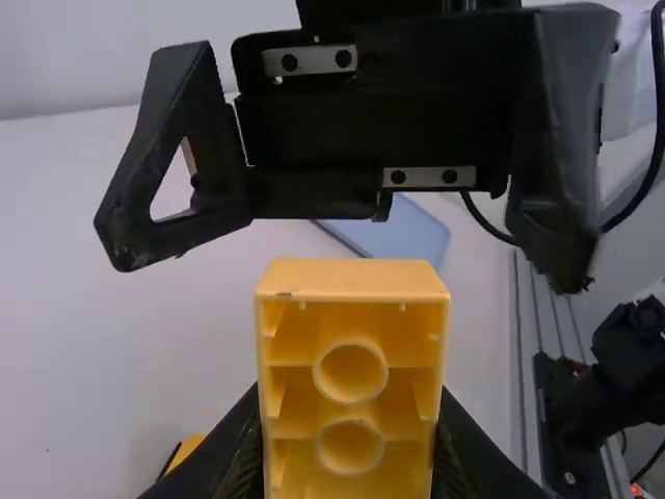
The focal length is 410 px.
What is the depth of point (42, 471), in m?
0.240
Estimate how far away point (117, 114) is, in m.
0.572
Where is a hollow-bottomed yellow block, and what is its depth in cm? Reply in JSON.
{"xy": [351, 333], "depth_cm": 7.3}
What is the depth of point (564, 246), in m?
0.075
